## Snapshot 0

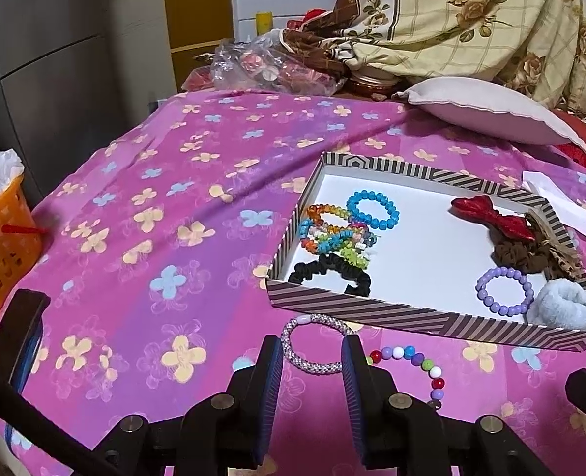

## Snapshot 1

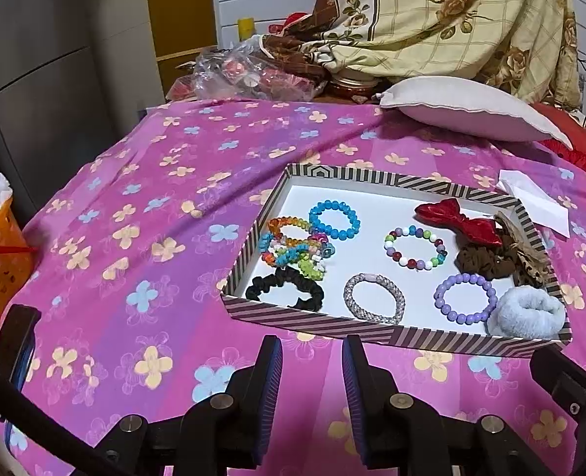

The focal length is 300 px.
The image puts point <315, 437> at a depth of seven inches.
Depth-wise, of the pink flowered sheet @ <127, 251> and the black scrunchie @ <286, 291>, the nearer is the black scrunchie.
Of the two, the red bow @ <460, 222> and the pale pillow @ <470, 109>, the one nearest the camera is the red bow.
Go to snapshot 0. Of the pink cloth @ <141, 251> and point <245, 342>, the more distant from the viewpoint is the pink cloth @ <141, 251>.
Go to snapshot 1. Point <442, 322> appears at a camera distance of ten inches.
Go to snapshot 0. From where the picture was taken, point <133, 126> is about fifty-nine inches away.
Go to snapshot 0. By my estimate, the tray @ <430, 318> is eight inches from the camera.
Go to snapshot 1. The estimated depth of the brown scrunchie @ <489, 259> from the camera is eleven inches.
